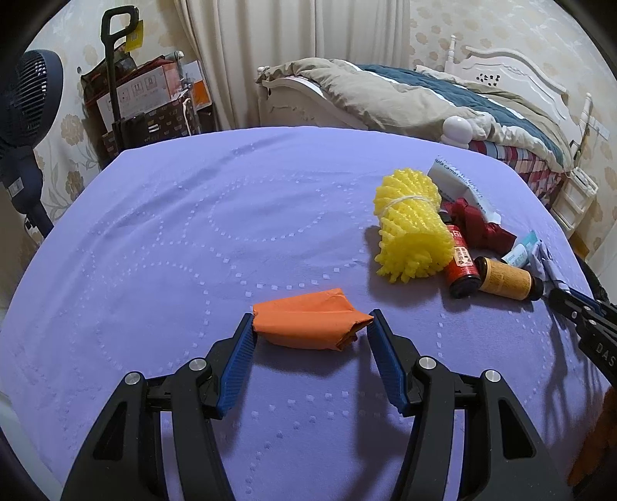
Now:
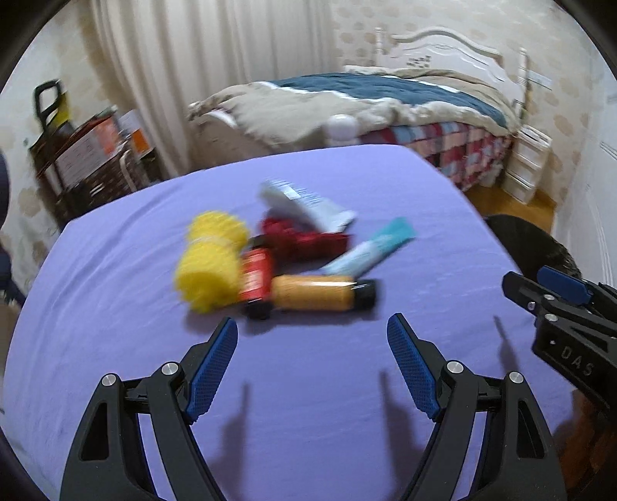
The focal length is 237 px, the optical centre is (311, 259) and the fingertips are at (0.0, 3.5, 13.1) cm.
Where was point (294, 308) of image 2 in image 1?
[486, 291]
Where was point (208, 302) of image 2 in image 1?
[418, 269]
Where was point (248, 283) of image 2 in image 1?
[461, 258]
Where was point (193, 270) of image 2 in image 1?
[424, 230]
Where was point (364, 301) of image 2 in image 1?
[535, 295]
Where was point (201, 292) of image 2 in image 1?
[421, 256]
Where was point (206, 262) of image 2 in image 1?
[433, 225]
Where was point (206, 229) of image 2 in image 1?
[417, 188]
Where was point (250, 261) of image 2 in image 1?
[454, 236]
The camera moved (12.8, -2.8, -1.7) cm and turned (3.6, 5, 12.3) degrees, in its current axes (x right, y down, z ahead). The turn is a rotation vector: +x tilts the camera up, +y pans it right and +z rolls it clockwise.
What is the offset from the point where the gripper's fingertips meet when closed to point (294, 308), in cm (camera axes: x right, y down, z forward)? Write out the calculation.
In image 1: (486, 291)
Lens distortion: too large to triangulate
Depth by eye ~ 15.5 cm
Right of the camera = (x - centre x) * depth / focal length = (294 - 311) * 15.5 / 237 = -1.1 cm
Down from the camera = (y - centre y) * depth / focal length = (308 - 259) * 15.5 / 237 = 3.2 cm
Offset = (right, down, depth) - fingertips = (-1.1, 3.2, 15.5) - (0.0, 3.5, 13.1) = (-1.1, -0.3, 2.4) cm
Between the fingers? no
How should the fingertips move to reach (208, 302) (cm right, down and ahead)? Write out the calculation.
In image 1: (418, 269)
Lens distortion: too large to triangulate
Depth by eye ~ 15.6 cm
Right of the camera ~ -7.4 cm
Down from the camera ~ 3.1 cm
Offset = (right, down, depth) - fingertips = (-7.4, 3.1, 15.6) - (0.0, 3.5, 13.1) = (-7.4, -0.4, 2.5) cm
Between the fingers? no
